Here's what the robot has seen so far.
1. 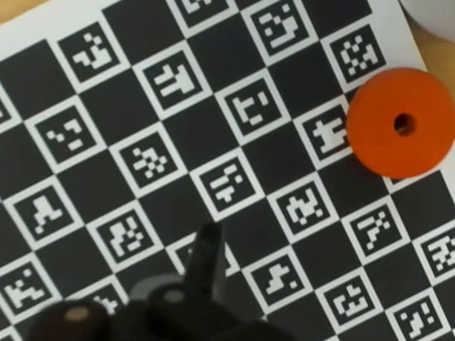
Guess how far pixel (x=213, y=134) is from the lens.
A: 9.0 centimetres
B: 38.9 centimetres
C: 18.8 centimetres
C

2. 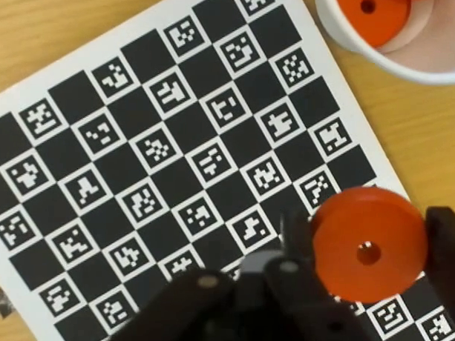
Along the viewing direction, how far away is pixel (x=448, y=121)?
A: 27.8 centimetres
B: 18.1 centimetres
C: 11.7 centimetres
A

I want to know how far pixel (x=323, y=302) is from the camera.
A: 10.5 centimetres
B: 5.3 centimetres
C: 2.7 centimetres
A

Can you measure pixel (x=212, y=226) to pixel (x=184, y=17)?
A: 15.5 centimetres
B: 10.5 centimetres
B

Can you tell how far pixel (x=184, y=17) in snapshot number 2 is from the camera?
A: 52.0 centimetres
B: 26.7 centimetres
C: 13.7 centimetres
B

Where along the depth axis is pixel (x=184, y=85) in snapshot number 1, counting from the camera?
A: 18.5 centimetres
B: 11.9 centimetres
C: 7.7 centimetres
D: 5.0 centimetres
A

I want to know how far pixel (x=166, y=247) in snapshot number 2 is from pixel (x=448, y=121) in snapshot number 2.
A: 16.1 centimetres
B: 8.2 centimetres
A

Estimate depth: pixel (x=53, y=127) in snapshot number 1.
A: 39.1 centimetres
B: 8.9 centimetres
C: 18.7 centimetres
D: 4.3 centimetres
C

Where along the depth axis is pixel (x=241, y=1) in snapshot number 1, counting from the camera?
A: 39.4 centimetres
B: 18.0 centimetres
B

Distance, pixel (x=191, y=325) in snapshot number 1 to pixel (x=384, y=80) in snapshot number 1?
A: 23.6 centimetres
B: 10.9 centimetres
B

